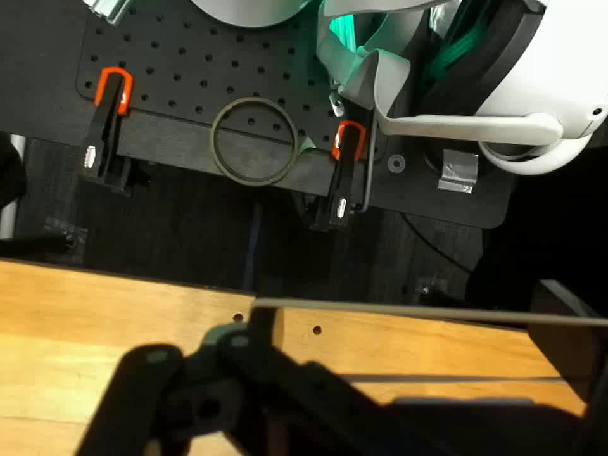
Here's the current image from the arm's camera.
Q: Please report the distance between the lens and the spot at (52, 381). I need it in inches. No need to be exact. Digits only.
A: 18
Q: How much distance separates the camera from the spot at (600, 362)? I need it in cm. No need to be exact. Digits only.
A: 12
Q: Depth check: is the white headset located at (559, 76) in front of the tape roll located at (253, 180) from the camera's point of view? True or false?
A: True
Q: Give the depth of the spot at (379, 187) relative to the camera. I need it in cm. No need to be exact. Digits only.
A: 47
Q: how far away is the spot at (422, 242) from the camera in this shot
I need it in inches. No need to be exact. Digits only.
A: 52
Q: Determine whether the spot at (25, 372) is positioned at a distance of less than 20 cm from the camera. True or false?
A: False
